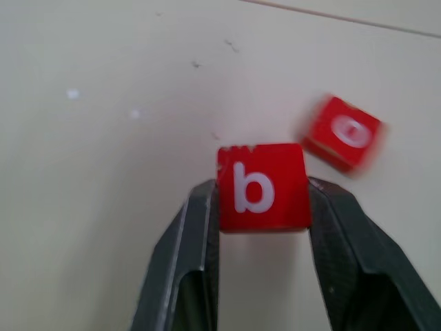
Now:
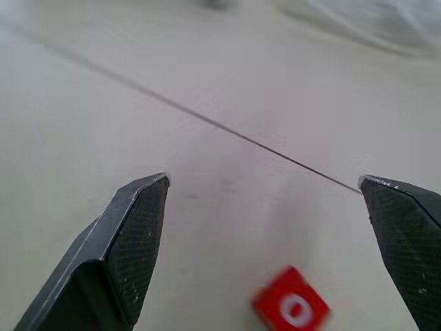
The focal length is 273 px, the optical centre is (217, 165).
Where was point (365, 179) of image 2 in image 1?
on the gripper
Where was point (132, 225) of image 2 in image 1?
on the gripper
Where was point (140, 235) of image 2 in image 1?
on the gripper
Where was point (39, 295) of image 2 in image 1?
on the gripper
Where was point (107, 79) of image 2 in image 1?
out of view
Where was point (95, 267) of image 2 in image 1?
on the gripper
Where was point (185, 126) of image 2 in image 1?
out of view
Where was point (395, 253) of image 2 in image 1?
on the gripper
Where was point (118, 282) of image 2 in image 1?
on the gripper
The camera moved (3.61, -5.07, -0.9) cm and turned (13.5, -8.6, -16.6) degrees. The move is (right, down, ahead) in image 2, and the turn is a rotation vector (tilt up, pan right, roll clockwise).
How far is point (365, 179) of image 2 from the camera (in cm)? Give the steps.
Same point in image 1: it moves with the camera, so can't triangulate
Depth by eye ≈ 9.5 cm
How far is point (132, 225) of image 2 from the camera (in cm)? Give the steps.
Same point in image 1: it moves with the camera, so can't triangulate
Depth by eye ≈ 6.8 cm
